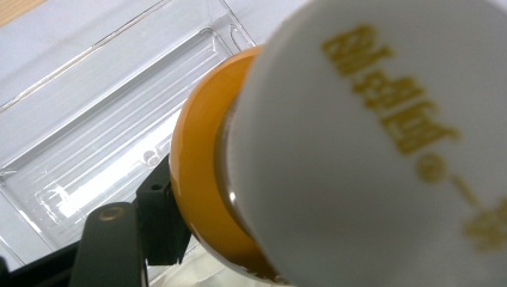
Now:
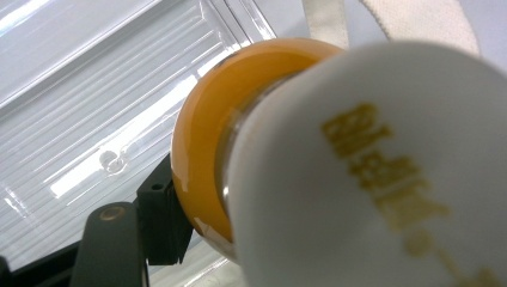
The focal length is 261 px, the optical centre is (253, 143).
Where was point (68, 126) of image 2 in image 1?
[119, 132]
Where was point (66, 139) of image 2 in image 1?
[117, 141]
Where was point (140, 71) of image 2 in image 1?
[171, 89]
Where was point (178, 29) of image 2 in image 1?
[197, 58]
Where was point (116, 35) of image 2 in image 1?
[153, 65]
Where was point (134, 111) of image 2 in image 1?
[167, 119]
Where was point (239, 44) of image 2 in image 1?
hidden
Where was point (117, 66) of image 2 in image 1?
[154, 87]
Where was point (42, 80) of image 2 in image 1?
[101, 99]
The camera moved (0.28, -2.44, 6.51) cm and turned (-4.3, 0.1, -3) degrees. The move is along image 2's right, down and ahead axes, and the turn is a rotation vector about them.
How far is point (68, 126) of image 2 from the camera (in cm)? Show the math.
Match in image 1: (119, 132)
Lens distortion: small
With the camera's turn undone = (119, 132) rotated by (4.3, -0.1, 3) degrees = (119, 105)
Shift in x = 119 − 68 = 51 px
Pixels from centre = 119 − 253 = -134 px
Depth = (focal length × move right − pixels from centre × move ahead) ÷ shift = (261 × 0.28 − (-134) × 6.51) ÷ 51 = (73.08 − (-872.34)) ÷ 51 = 945.42 ÷ 51 = 18.5 cm
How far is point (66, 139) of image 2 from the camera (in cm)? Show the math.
Match in image 1: (117, 141)
Lens distortion: small
With the camera's turn undone = (117, 141) rotated by (4.3, -0.1, 3) degrees = (117, 114)
Shift in x = 117 − 66 = 51 px
Pixels from centre = 117 − 253 = -136 px
Depth = (focal length × move right − pixels from centre × move ahead) ÷ shift = (261 × 0.28 − (-136) × 6.51) ÷ 51 = (73.08 − (-885.36)) ÷ 51 = 958.44 ÷ 51 = 18.8 cm
